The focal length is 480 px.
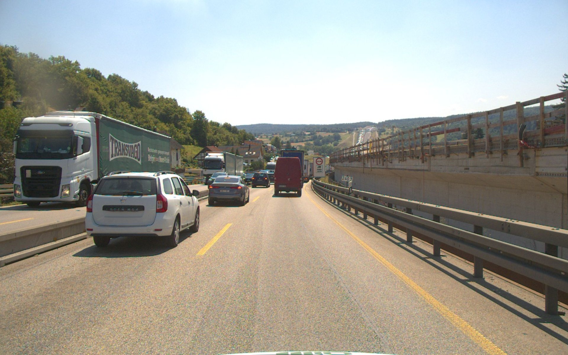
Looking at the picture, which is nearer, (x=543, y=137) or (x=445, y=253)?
(x=445, y=253)

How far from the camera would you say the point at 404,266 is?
26.7 ft

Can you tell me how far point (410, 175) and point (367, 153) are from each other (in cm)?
1100

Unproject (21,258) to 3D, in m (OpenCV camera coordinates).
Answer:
(-4.64, 1.38, 8.29)

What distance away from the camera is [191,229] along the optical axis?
39.3 feet

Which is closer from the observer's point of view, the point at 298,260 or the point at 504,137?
the point at 298,260

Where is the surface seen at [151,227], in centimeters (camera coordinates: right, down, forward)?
(-250, 93, 873)

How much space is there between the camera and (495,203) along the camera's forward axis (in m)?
20.1

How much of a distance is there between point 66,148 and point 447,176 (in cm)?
1863

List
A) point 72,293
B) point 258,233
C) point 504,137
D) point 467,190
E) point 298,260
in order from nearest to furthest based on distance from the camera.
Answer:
point 72,293 < point 298,260 < point 258,233 < point 504,137 < point 467,190

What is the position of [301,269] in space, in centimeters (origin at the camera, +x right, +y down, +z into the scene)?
(21, 148, 783)

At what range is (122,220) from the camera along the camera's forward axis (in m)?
8.70

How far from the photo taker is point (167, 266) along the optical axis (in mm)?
8015

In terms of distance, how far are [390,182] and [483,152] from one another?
20.0 m

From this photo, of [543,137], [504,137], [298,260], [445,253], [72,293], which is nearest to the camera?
[72,293]

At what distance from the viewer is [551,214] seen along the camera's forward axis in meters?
16.1

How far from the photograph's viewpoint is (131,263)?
26.8 ft

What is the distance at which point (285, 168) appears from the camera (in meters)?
33.0

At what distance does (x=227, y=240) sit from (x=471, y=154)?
12.6m

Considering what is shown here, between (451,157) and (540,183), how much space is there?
6.45 m

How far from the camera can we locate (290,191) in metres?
34.4

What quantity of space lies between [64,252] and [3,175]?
57180 mm

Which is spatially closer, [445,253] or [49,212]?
[445,253]
